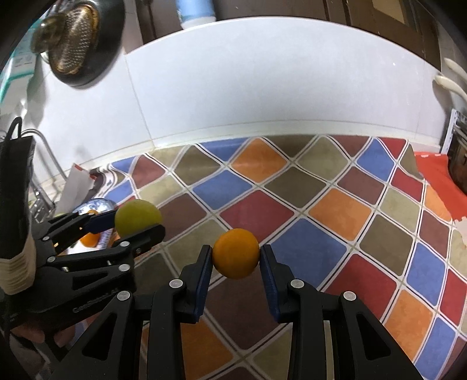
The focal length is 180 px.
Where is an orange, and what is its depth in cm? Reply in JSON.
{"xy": [235, 251], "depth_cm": 10.8}
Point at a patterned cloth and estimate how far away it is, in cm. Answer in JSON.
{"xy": [346, 210], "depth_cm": 20.0}
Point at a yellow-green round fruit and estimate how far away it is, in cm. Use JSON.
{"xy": [138, 214], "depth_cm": 15.1}
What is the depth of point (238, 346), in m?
0.12
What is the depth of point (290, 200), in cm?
22.8
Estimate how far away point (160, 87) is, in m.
0.24
